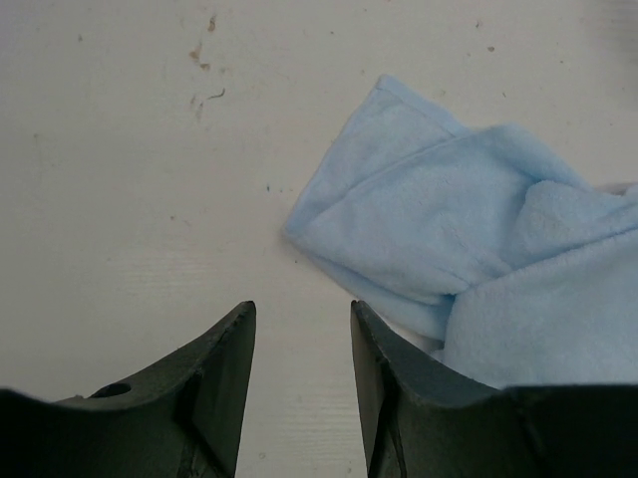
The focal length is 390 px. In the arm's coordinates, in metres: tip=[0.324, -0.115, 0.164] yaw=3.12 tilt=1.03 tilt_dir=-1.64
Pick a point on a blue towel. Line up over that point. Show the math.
Blue towel: at (464, 231)
Spot straight below the gripper: (292, 310)
Error right in the image ≈ 0.141 m
Error up in the image ≈ 0.066 m
Image right, in the arm's axes = (cos(yaw), sin(yaw)) = (cos(3.12), sin(3.12)) = (-1.000, 0.022)
Image up, in the arm's axes = (-sin(yaw), cos(yaw)) = (-0.022, -1.000)
Move = error right × image right + error up × image up = 0.141 × (-1.000, 0.022) + 0.066 × (-0.022, -1.000) = (-0.142, -0.063) m
Target = tip + move = (0.324, -0.115) + (-0.142, -0.063) = (0.182, -0.178) m
Length of the move = √((-0.142)² + (-0.063)²) = 0.155 m
Already lined up (within 0.02 m)? 0.155 ≥ 0.02, so no
